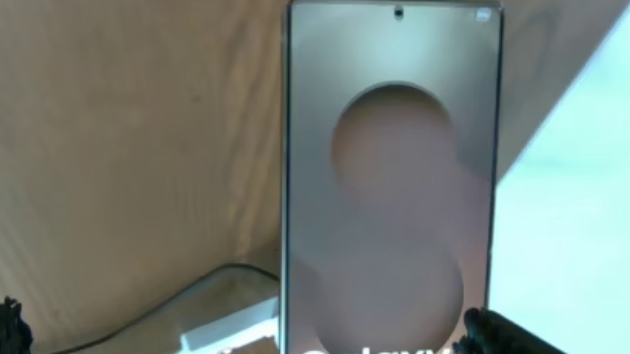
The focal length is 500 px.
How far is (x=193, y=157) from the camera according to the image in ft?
1.062

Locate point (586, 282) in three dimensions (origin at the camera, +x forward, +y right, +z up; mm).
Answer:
(582, 291, -114)

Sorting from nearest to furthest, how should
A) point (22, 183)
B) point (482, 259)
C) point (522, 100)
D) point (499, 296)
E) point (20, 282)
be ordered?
point (482, 259) → point (22, 183) → point (20, 282) → point (522, 100) → point (499, 296)

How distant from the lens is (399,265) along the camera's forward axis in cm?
18.5

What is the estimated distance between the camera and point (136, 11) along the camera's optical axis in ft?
0.718

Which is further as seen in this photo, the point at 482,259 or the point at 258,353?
the point at 258,353

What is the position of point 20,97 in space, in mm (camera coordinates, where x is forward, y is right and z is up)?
(224, -142, 38)

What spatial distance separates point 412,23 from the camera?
0.166 m

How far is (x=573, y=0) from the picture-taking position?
1.267 ft

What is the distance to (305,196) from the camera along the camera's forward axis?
0.563ft

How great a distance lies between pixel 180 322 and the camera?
21.38 inches

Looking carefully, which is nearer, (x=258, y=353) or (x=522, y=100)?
(x=522, y=100)

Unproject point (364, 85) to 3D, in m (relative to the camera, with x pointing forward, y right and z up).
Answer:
(0.168, 0.016, 0.030)

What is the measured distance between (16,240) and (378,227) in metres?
0.250

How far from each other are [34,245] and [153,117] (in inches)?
5.20

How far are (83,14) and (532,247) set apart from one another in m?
0.585

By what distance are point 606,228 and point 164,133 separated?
0.458 m

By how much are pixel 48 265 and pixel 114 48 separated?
0.645 ft

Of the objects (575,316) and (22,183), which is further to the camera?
(575,316)

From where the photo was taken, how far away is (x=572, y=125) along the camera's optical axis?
20.92 inches

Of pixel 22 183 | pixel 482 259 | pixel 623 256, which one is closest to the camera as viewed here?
pixel 482 259

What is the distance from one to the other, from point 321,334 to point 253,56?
159 mm

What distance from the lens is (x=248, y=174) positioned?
1.212 feet
